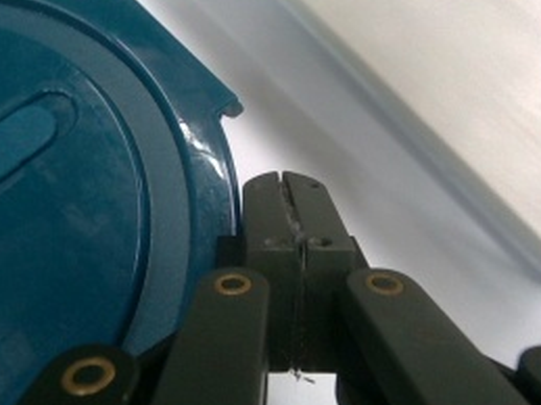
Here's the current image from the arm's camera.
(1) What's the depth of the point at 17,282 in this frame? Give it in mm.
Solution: 92
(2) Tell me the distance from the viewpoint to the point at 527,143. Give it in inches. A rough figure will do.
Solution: 7
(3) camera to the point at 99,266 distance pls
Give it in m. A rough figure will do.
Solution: 0.09
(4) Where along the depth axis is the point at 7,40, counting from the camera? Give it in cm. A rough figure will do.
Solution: 11
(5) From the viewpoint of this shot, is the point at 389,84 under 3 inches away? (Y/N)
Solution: N
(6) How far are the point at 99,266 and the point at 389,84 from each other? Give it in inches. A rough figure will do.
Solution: 5
